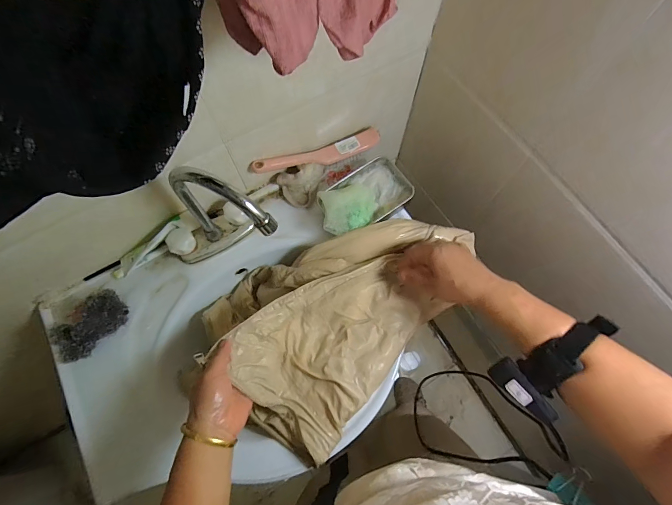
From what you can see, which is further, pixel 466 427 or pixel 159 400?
pixel 466 427

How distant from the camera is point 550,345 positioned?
34.3 cm

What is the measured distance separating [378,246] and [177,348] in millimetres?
375

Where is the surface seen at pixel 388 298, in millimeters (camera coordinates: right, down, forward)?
(78, 67, 514)

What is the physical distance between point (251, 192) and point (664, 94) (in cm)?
55.4

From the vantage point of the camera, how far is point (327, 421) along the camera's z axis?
48.0cm

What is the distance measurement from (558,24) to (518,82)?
84 millimetres

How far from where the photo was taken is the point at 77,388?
0.515 m

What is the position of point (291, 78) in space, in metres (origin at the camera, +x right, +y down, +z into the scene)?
(-0.062, -0.238, 0.480)

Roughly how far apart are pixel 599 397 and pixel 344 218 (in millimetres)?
376

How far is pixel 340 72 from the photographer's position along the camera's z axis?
504mm

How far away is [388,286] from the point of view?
51.6cm

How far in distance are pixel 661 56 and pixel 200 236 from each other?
0.597 metres

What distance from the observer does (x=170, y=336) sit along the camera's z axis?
577mm

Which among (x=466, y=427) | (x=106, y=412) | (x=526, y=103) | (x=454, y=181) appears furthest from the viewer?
(x=466, y=427)

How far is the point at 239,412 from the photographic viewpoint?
1.372 feet

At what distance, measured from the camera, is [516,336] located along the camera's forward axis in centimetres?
37.0

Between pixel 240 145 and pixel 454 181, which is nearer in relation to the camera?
pixel 240 145

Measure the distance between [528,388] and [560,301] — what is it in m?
0.278

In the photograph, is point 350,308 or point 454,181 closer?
point 350,308

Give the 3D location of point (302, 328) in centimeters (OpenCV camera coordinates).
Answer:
(-4.9, 11.1, 51.2)

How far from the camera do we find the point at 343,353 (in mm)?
492

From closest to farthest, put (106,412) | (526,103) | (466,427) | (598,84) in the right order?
(598,84), (526,103), (106,412), (466,427)
